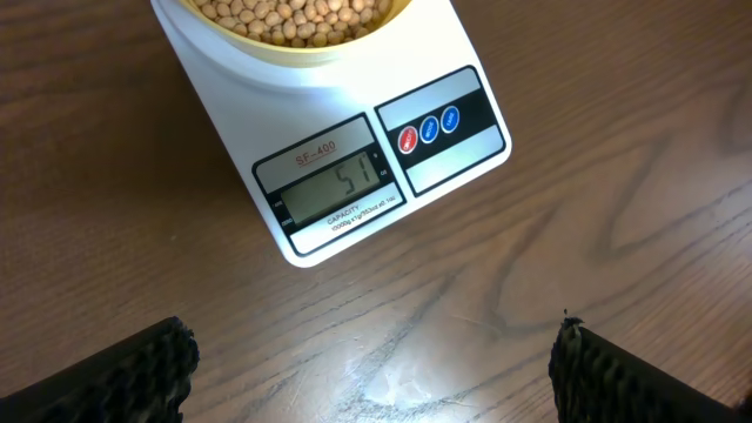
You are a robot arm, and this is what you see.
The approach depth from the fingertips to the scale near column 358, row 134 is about 134 millimeters.
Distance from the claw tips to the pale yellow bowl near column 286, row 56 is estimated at 131 millimeters.
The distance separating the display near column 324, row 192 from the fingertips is 120 millimeters.
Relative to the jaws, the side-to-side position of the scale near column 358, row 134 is 11 millimeters left.
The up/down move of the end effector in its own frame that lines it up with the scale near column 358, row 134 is 19 millimeters up.
